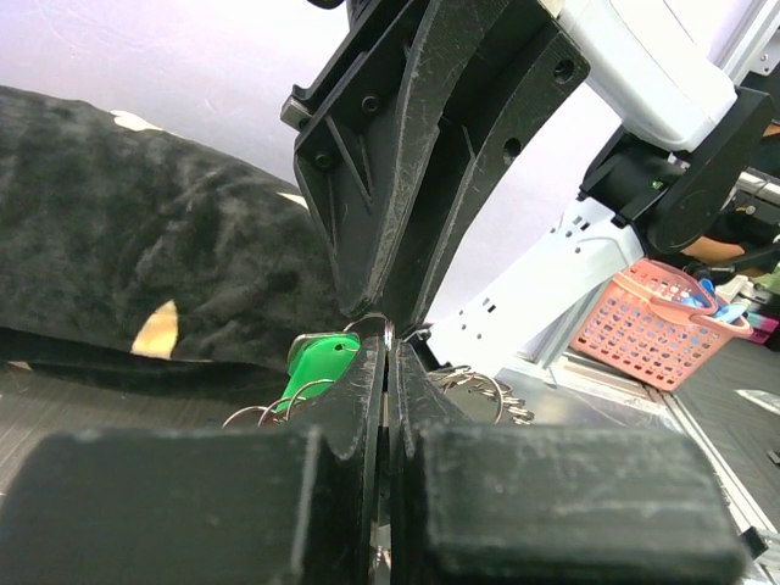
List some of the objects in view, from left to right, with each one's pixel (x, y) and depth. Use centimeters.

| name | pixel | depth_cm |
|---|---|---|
| green plastic tag | [328, 357] | 15.7 |
| pink plastic basket | [640, 328] | 82.9 |

